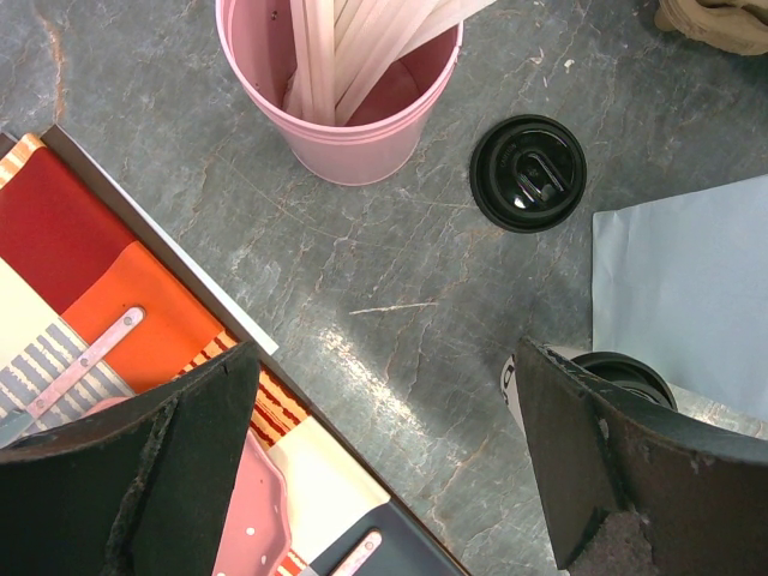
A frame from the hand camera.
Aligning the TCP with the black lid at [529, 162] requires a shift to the right.
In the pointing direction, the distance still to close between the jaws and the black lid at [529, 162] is 212 mm.
